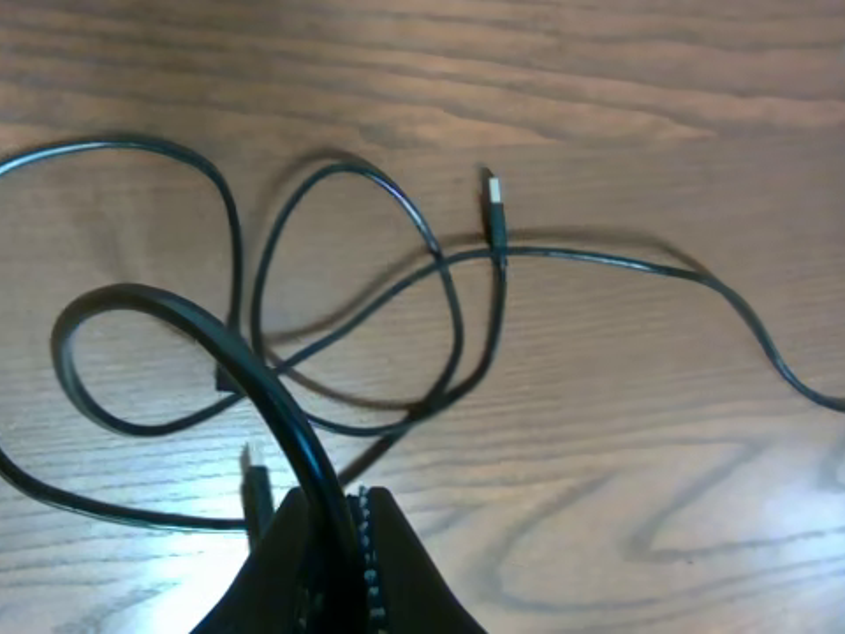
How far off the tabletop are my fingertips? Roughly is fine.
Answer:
Approx. 169mm.
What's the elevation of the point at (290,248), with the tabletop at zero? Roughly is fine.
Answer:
Approx. 0mm.
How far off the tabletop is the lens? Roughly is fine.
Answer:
Approx. 260mm.
